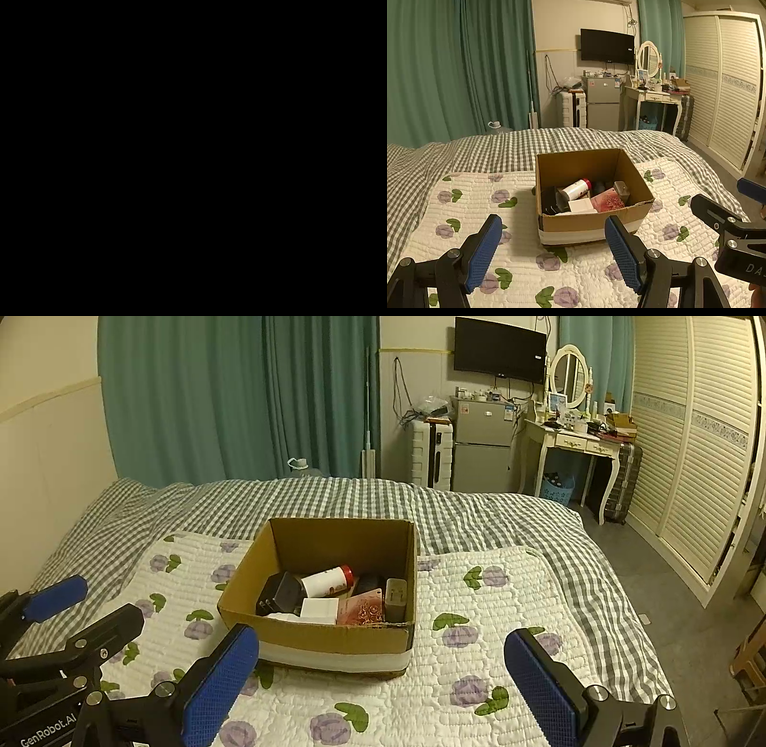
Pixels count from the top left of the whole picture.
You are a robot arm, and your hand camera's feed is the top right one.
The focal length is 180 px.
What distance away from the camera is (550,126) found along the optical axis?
244.9 centimetres

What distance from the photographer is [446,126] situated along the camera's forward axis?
1.371 m

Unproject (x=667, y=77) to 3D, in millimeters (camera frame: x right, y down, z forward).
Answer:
(1371, -1146, 2263)

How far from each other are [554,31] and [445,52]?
4.231 ft

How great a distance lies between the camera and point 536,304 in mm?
205

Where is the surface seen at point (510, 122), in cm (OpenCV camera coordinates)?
(-88.9, -44.0, 232.7)

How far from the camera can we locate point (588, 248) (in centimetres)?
32.7

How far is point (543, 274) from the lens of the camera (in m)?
0.265

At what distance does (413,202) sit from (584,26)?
2420 millimetres

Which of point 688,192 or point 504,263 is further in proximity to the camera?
point 688,192

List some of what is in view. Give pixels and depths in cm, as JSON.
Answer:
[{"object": "fridge", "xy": [603, 105], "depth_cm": 204.2}, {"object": "open box", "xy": [589, 225], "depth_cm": 29.1}, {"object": "grey block", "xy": [622, 191], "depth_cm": 40.9}, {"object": "dresser", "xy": [658, 97], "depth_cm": 199.7}, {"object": "pink packet", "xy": [607, 202], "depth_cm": 39.1}, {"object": "TV", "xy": [607, 45], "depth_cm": 199.0}]

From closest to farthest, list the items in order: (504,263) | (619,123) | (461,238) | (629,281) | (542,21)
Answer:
(629,281)
(504,263)
(461,238)
(542,21)
(619,123)

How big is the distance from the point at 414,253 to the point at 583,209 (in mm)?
397

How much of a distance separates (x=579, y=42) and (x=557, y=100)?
0.839 metres

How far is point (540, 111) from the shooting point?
7.616 ft

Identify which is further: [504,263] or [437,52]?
[437,52]

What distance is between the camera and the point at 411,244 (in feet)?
0.740

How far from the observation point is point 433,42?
3.286 ft
